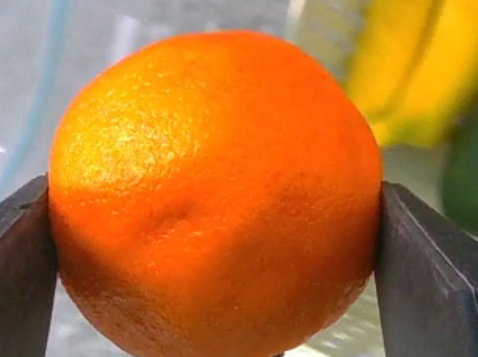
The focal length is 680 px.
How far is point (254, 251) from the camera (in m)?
0.120
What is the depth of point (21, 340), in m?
0.109
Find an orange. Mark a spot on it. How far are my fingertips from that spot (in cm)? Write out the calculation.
Where the fingertips would meet: at (225, 198), depth ≈ 14.9 cm
Orange: at (218, 163), depth ≈ 12.0 cm
Forward = object depth - fingertip depth = 12.0 - 14.9 = -2.9 cm
Right of the fingertips ≈ 0.0 cm
Down from the fingertips ≈ -1.0 cm
Straight-line distance = √(forward² + right² + down²) = √((-2.9)² + 0.0² + (-1.0)²) = 3.1 cm
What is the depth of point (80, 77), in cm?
49.9
